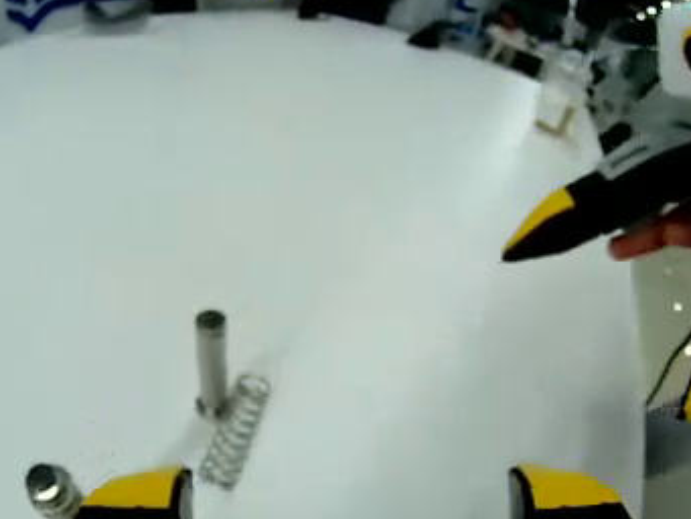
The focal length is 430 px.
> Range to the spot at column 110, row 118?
Approximately 15.2 in.
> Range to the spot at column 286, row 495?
Approximately 6.0 in.
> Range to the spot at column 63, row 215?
Approximately 9.9 in.
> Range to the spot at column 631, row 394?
Approximately 9.1 in.
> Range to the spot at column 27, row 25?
Approximately 55.5 in.
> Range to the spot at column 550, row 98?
Approximately 27.8 in.
